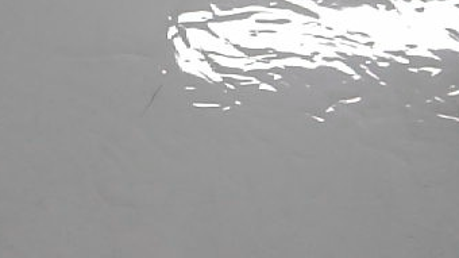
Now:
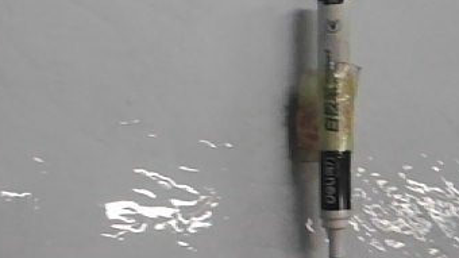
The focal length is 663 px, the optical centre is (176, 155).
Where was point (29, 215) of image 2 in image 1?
[260, 199]
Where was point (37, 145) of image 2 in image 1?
[259, 130]
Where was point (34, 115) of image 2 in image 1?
[253, 103]
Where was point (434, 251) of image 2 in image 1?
out of view
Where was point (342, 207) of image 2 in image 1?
out of view
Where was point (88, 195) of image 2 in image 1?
[319, 175]
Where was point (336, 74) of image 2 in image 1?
out of view
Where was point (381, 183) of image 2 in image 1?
out of view
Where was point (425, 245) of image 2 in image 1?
out of view
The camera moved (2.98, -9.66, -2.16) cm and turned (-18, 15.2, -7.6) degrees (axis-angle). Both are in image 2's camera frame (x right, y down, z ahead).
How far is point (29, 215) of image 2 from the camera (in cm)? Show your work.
In image 1: (260, 199)
Lens distortion: small
Corrected for the turn = (260, 199) rotated by (18, -15.2, 7.6) degrees = (90, -14)
Disparity in y = -14 - 215 = -229 px
Pixels from centre = -14 - 155 = -169 px
Depth = (focal length * move down - pixels from centre * move ahead) / disparity = (663 * (-9.66) - (-169) * (-2.16)) / (-229) = (-6404.58 - 365.04) / (-229) = -6769.62 / (-229) = 29.6 cm
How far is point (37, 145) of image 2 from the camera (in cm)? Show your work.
In image 1: (259, 130)
Lens distortion: small
Corrected for the turn = (259, 130) rotated by (18, -15.2, 7.6) degrees = (98, -89)
Disparity in y = -89 - 145 = -234 px
Pixels from centre = -89 - 155 = -244 px
Depth = (focal length * move down - pixels from centre * move ahead) / disparity = (663 * (-9.66) - (-244) * (-2.16)) / (-234) = (-6404.58 - 527.04) / (-234) = -6931.62 / (-234) = 29.6 cm
